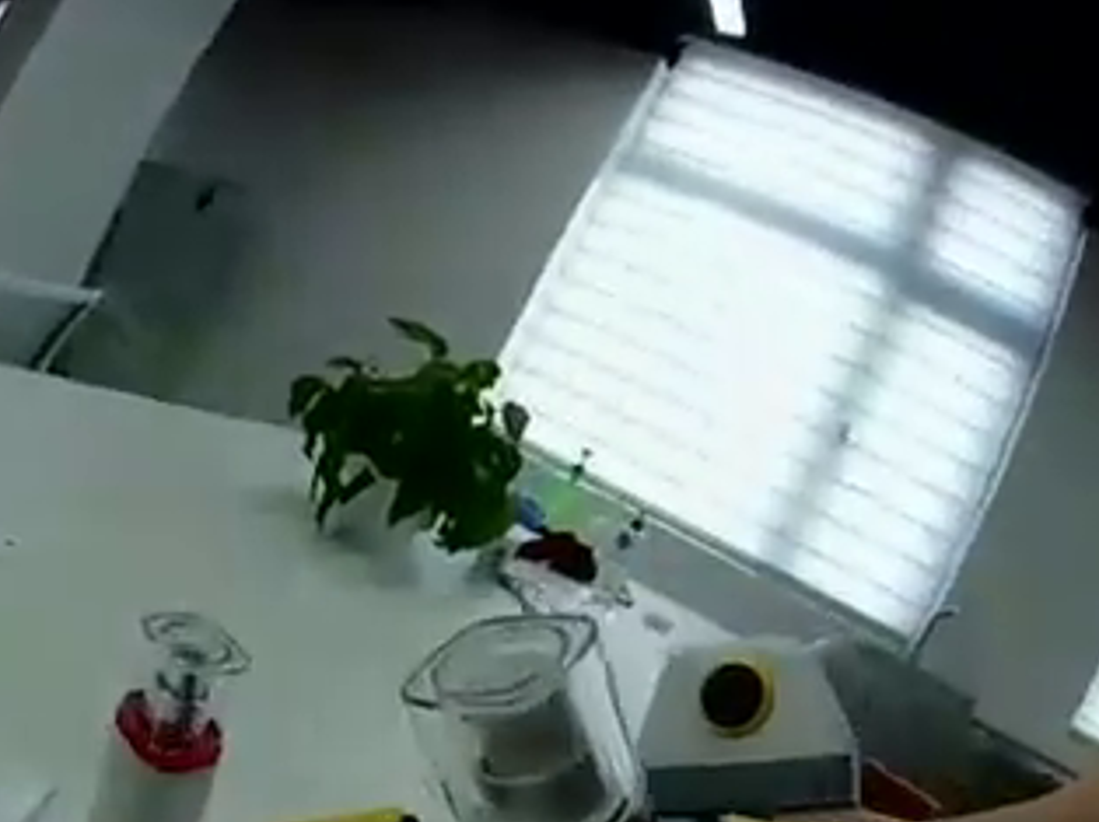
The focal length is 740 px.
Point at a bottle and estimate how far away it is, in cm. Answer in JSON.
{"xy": [166, 746], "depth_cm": 23.9}
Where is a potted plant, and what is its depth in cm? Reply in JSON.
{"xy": [414, 438], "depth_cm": 99.4}
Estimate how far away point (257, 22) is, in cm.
313.6
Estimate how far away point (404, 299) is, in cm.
279.0
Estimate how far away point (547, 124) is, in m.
2.729
